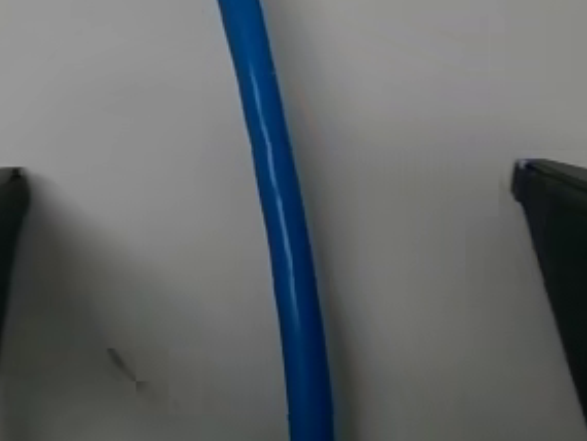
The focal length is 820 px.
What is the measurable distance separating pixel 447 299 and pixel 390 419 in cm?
1.6

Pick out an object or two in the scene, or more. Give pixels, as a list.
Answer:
- blue cable (256, 120)

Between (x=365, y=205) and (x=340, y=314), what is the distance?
0.54 inches

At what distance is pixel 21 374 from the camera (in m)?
0.095

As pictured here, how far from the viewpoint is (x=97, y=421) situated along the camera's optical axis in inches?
3.72

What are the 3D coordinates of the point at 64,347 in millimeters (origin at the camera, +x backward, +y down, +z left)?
(-96, 15, 27)

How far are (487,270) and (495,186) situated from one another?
11 mm

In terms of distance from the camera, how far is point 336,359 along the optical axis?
0.324 feet

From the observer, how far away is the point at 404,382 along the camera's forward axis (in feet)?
0.323

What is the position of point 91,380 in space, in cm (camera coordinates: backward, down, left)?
(-9.5, 1.9, 2.4)

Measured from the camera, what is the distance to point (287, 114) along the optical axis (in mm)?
106

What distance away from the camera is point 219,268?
0.100 meters

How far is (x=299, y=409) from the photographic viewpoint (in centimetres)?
8.7

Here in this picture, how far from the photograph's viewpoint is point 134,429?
95 millimetres
